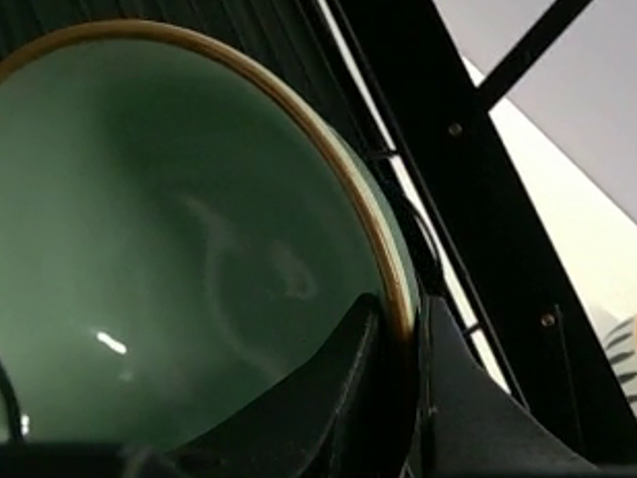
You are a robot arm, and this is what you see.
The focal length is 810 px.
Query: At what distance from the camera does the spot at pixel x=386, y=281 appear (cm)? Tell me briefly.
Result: Its depth is about 13.0cm.
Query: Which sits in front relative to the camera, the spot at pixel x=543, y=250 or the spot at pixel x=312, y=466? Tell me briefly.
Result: The spot at pixel x=312, y=466, I think.
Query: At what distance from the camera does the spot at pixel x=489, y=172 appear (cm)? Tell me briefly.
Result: Somewhere near 35.9cm.
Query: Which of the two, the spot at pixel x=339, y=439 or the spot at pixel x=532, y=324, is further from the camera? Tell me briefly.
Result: Probably the spot at pixel x=532, y=324.
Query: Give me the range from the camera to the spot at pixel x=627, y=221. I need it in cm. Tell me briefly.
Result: Around 80.1cm.
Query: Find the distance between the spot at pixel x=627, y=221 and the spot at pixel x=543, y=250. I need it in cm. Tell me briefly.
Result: My estimate is 50.2cm.
